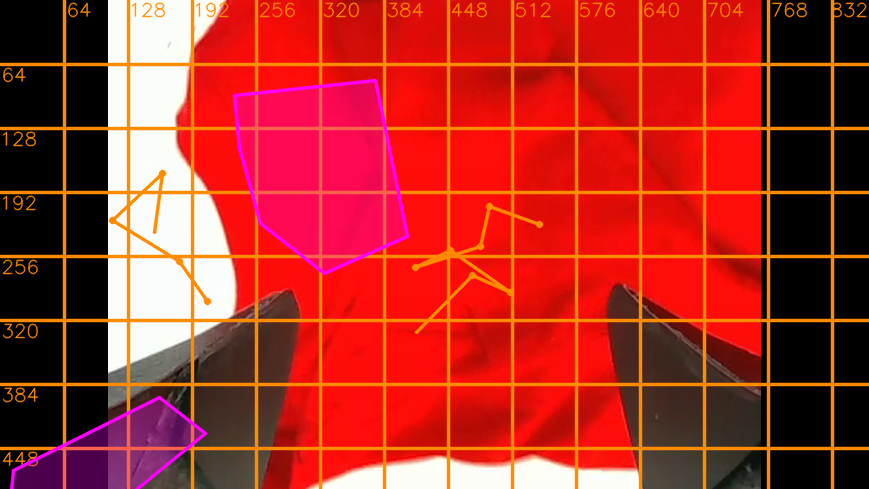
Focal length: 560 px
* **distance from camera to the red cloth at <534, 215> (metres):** 0.226
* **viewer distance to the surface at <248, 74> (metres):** 0.198
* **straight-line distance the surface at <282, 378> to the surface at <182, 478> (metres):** 0.048
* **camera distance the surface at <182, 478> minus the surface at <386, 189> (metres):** -0.130
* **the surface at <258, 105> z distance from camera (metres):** 0.204
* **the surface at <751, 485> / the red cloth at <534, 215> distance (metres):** 0.157
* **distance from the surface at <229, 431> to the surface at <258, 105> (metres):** 0.133
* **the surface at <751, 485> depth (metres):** 0.076
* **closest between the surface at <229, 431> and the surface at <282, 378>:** surface at <229, 431>
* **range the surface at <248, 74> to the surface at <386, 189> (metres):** 0.065
